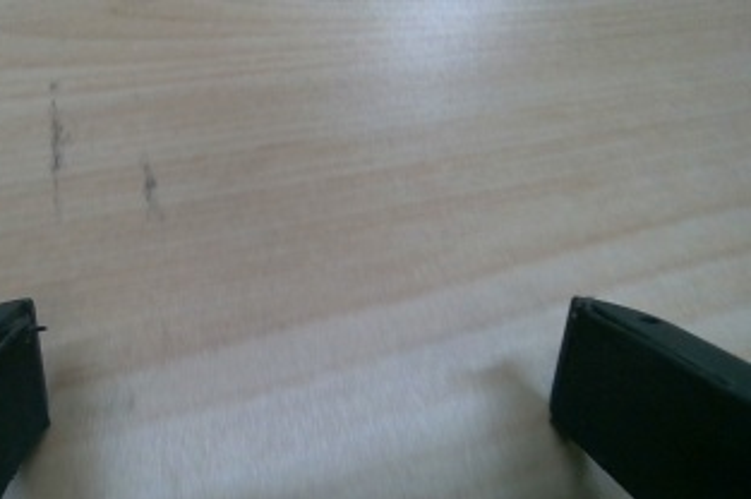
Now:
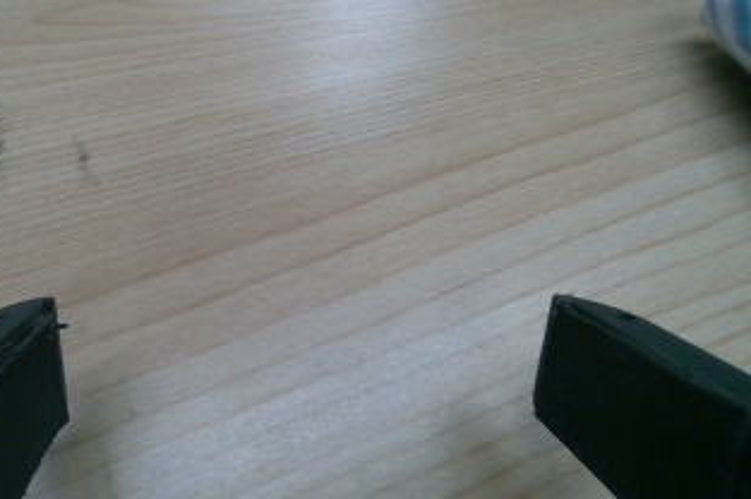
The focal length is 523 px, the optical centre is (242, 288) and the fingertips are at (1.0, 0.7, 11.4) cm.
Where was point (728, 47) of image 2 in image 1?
out of view
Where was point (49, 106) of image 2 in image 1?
[117, 116]
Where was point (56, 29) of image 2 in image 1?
[132, 26]
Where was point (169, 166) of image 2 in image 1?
[248, 204]
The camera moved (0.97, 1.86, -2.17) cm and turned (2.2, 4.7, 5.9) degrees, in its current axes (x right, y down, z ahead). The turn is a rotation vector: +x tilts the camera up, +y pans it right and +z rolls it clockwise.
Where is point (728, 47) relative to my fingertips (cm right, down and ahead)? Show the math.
In image 1: out of view, so can't triangulate
Depth by eye ≈ 14.9 cm
Right of the camera = (x - centre x) × depth / focal length = (728 - 242) × 14.9 / 523 = 13.8 cm
Down from the camera = (y - centre y) × depth / focal length = (47 - 288) × 14.9 / 523 = -6.9 cm
From the fingertips = (right, down, depth) - fingertips = (13.8, -6.9, 14.9) - (1.0, 0.7, 11.4) = (12.8, -7.6, 3.5) cm
Between the fingers? no
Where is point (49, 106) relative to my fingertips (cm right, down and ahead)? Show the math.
In image 1: (117, 116)
Lens distortion: small
With the camera's turn undone = (117, 116) rotated by (-2.2, -4.7, -5.9) degrees = (56, 150)
Parallax in y = 150 - 106 = 44 px
Pixels from centre = 150 - 288 = -138 px
Depth = (focal length × move down - pixels from centre × move ahead) / parallax = (523 × 1.86 - (-138) × (-2.17)) / 44 = (972.78 - 299.46) / 44 = 673.32 / 44 = 15.3 cm
Right of the camera = (x - centre x) × depth / focal length = (49 - 242) × 15.3 / 523 = -5.6 cm
Down from the camera = (y - centre y) × depth / focal length = (106 - 288) × 15.3 / 523 = -5.3 cm
From the fingertips = (right, down, depth) - fingertips = (-5.6, -5.3, 15.3) - (1.0, 0.7, 11.4) = (-6.6, -6.0, 3.9) cm
Between the fingers? no
